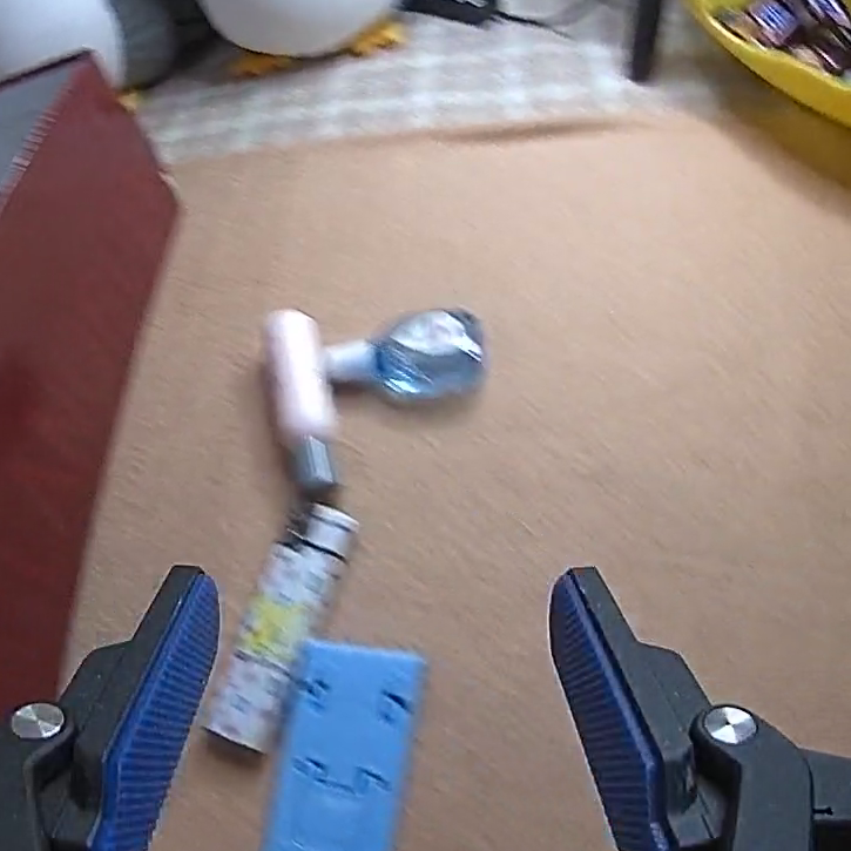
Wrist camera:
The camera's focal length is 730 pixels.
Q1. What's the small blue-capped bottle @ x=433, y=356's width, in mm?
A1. approximately 29 mm

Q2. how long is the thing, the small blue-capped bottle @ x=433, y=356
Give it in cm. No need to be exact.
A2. approximately 6 cm

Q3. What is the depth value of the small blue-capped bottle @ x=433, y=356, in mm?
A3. approximately 254 mm

